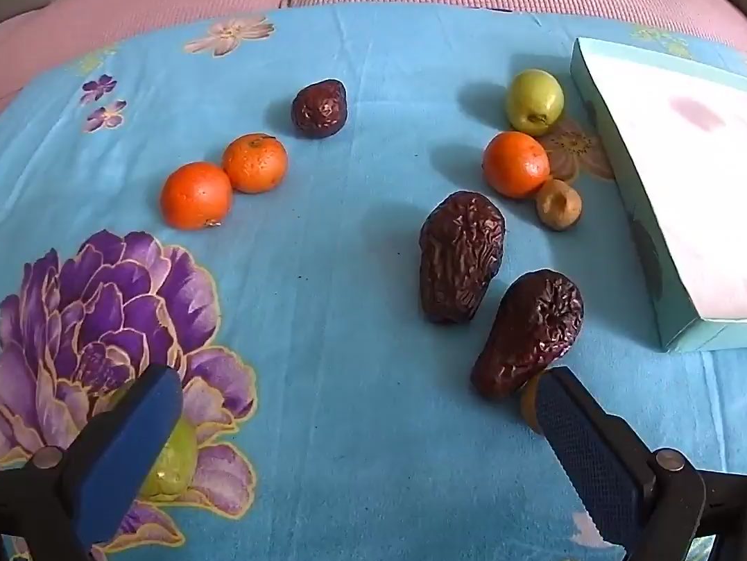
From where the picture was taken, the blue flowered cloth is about 0.132 m away.
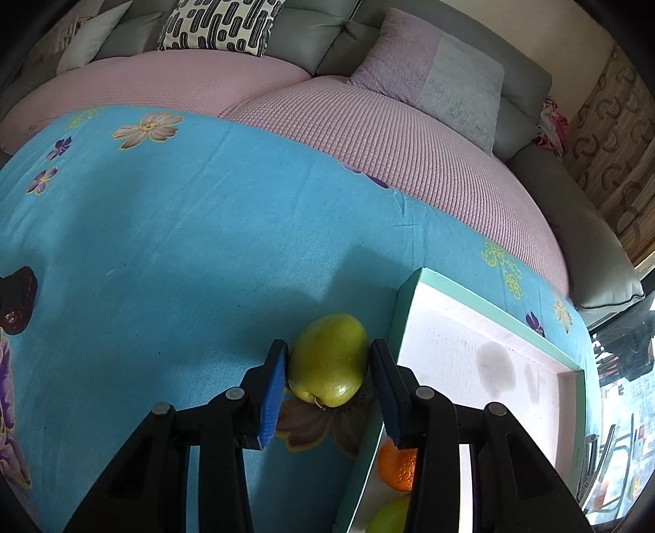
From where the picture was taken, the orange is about 0.092 m away.
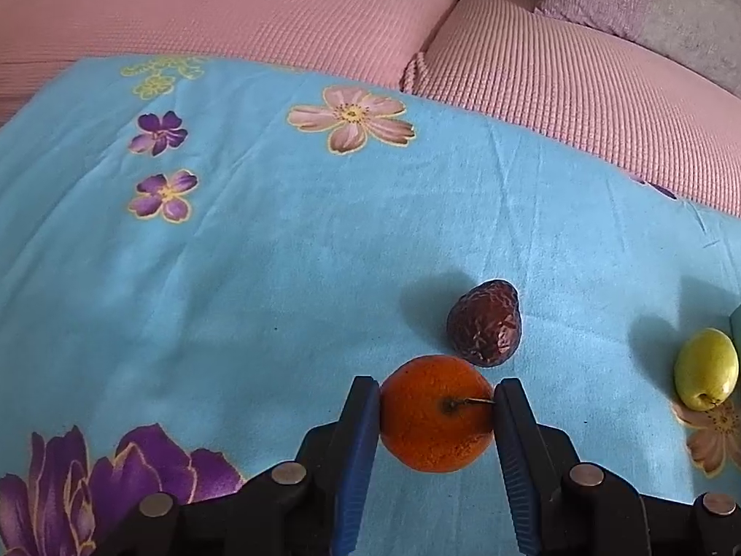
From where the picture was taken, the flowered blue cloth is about 0.187 m away.
